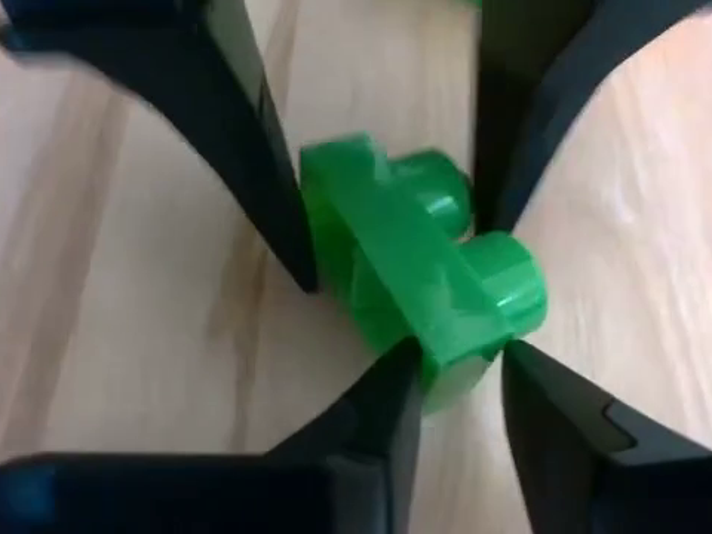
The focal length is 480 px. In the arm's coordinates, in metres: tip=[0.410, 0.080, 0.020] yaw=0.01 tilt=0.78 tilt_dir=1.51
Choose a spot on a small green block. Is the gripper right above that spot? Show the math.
Small green block: pixel (438, 288)
Going straight down, the gripper lands at: (460, 352)
Gap right in the image ≈ -0.007 m
Gap up in the image ≈ 0.009 m
Image right, in the arm's axes = (cos(yaw), sin(yaw)) = (cos(0.01), sin(0.01)) = (1.000, 0.010)
Image up, in the arm's axes = (-sin(yaw), cos(yaw)) = (-0.010, 1.000)
Move = gap right · image right + gap up · image up = -0.007 · (1.000, 0.010) + 0.009 · (-0.010, 1.000) = (-0.007, 0.009) m
Goal = tip + move = (0.410, 0.080) + (-0.007, 0.009) = (0.403, 0.089) m
Length of the move = √((-0.007)² + 0.009²) = 0.011 m
Lined up (within 0.02 m)? 0.011 < 0.02, so yes
